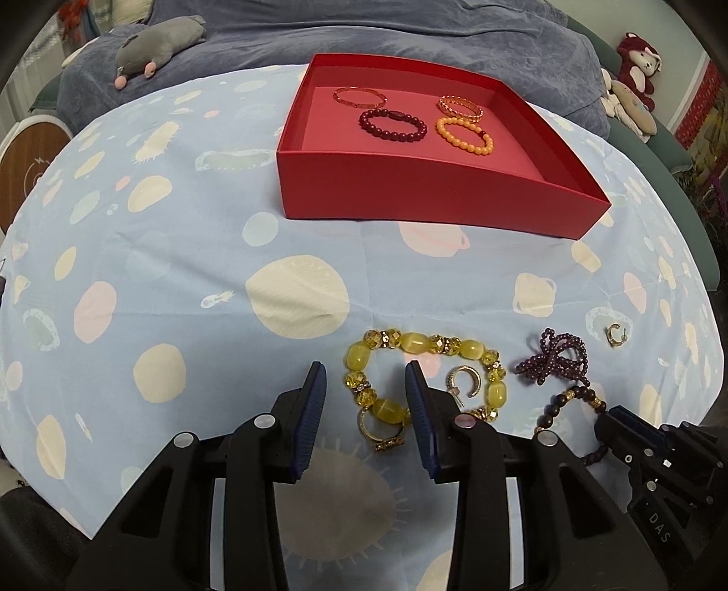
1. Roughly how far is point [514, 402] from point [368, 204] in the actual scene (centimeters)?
About 13.7 cm, straight-line.
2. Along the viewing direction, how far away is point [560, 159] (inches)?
Point [560, 159] sits about 7.6 in away.
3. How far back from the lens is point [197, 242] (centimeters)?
Around 15.0 cm.
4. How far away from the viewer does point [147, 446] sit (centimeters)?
Roughly 9.3 cm from the viewpoint.
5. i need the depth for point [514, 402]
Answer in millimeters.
About 125 mm.
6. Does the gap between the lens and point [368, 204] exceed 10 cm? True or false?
True.
